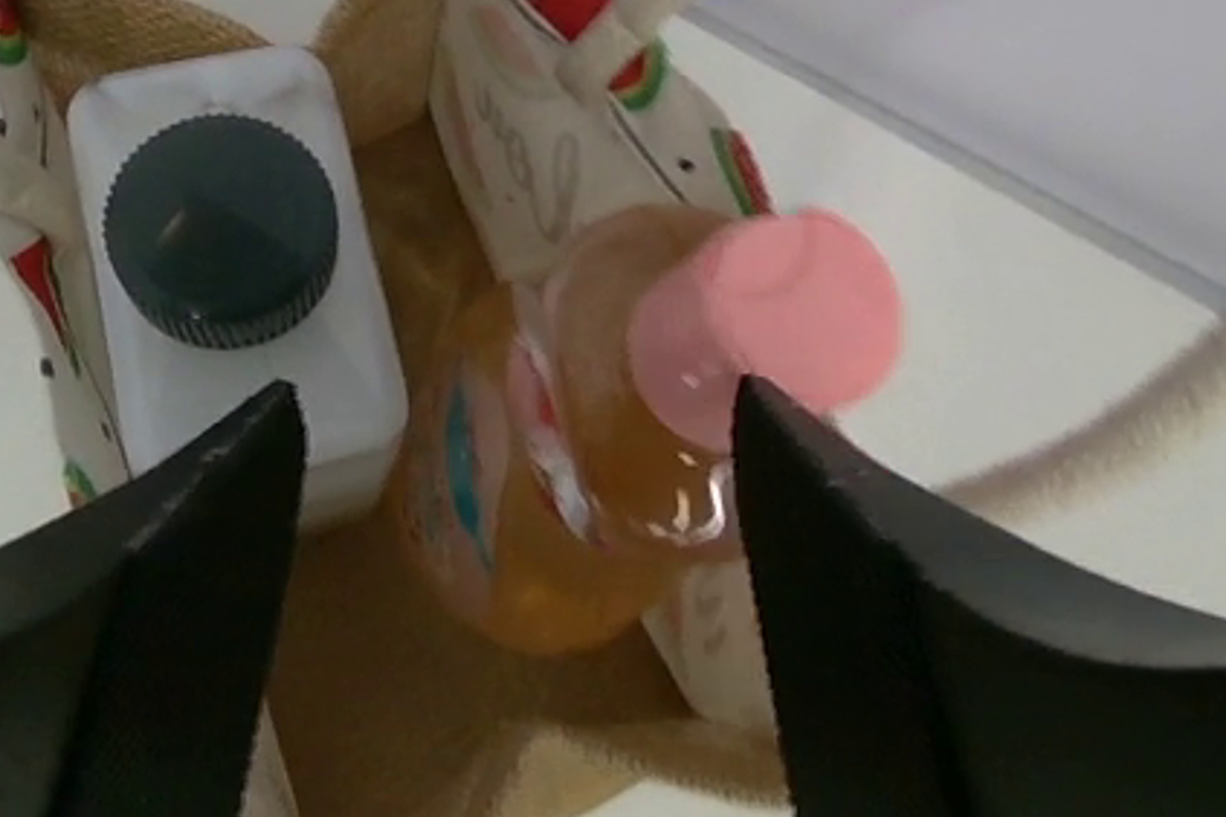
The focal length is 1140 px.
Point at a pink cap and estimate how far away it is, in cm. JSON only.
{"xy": [786, 302], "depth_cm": 14.3}
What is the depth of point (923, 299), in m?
0.384
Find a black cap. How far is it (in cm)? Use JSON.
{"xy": [218, 204], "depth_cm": 17.3}
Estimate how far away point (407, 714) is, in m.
0.314
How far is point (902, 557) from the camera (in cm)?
8.6
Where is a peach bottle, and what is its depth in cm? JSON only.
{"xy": [586, 421], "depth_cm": 17.5}
